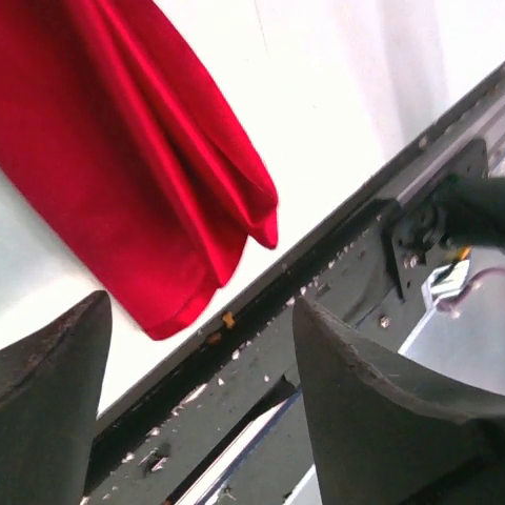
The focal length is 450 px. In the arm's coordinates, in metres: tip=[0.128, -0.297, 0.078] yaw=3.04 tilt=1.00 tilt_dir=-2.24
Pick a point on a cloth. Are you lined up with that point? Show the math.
Cloth: at (69, 79)
Going straight down, the gripper lands at: (105, 284)
Error right in the picture ~ -0.019 m
Error up in the picture ~ 0.081 m
Picture right, in the arm's axes = (cos(yaw), sin(yaw)) = (cos(3.04), sin(3.04)) = (-0.995, 0.101)
Picture up, in the arm's axes = (-sin(yaw), cos(yaw)) = (-0.101, -0.995)
Move = error right * picture right + error up * picture up = -0.019 * (-0.995, 0.101) + 0.081 * (-0.101, -0.995) = (0.011, -0.083) m
Target = tip + move = (0.128, -0.297) + (0.011, -0.083) = (0.139, -0.380) m
Distance to move = sqrt(0.011**2 + (-0.083)**2) = 0.084 m
Lined up (within 0.02 m)? 0.084 >= 0.02, so no
